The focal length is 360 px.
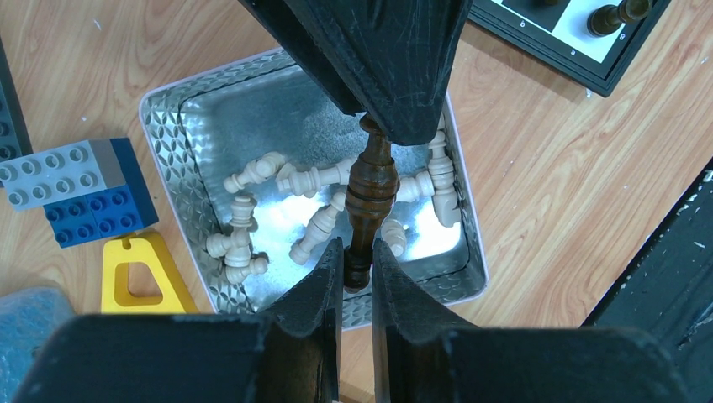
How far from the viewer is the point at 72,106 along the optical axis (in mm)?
253

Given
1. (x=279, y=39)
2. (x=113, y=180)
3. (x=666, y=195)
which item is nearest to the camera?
(x=279, y=39)

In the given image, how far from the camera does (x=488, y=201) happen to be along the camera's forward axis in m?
0.260

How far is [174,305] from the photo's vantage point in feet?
0.878

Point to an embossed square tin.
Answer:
(161,117)

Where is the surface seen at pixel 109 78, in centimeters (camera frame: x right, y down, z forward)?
(-17.5, -8.8, 24.8)

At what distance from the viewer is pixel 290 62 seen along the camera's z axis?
0.233 metres

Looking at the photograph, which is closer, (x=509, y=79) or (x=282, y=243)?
(x=509, y=79)

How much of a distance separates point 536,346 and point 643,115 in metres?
0.284

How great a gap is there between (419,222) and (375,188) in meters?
0.145

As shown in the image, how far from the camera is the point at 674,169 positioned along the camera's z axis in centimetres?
25.1

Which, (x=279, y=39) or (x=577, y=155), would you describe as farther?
(x=577, y=155)

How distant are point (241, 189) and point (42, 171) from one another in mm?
120

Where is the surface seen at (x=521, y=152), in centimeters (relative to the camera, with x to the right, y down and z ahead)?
(11.0, -3.7, 25.2)

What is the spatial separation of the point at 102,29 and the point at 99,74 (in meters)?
0.029

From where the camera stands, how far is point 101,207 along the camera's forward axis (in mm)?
244

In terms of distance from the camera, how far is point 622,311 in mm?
274

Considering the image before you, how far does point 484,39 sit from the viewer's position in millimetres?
237
